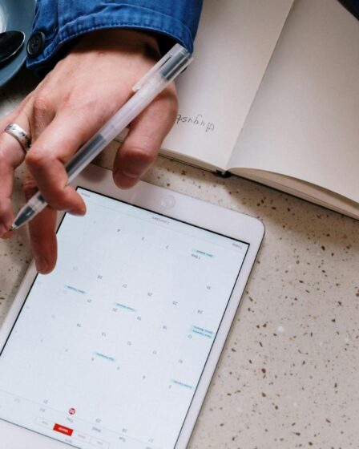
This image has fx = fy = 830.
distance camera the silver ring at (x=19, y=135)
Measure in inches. 19.4
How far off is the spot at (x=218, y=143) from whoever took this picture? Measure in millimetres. 538
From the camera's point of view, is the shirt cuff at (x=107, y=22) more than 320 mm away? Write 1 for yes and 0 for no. 1
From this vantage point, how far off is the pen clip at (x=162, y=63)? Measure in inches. 19.2
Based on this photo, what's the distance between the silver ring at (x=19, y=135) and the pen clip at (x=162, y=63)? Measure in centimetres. 9.5
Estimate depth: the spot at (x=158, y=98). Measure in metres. 0.487
